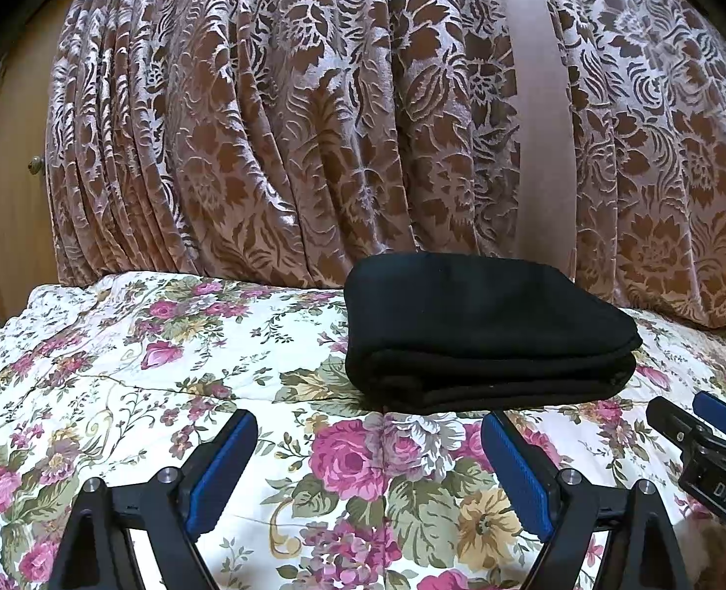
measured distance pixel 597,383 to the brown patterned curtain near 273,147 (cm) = 50.2
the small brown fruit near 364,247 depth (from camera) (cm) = Small brown fruit not visible
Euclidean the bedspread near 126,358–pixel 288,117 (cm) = 38.3
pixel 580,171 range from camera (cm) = 36.5
